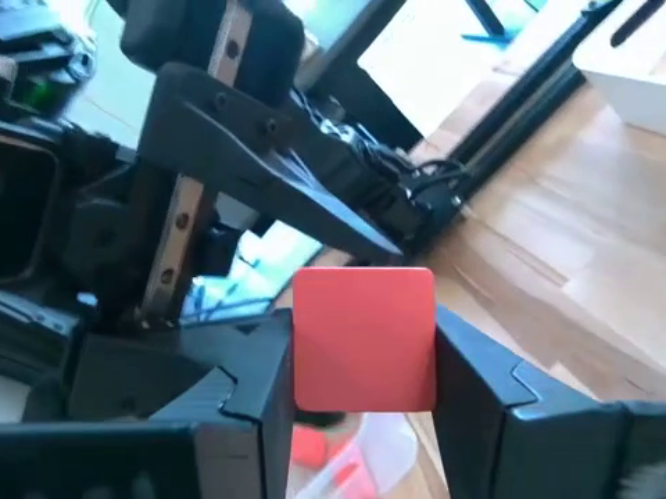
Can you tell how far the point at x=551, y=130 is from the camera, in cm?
51 centimeters
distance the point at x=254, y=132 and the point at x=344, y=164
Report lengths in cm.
32 centimeters
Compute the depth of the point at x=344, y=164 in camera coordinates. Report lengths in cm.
47 centimeters
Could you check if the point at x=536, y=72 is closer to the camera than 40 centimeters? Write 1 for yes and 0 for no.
0
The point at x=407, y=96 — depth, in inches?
117 inches
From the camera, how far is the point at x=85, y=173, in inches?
6 inches
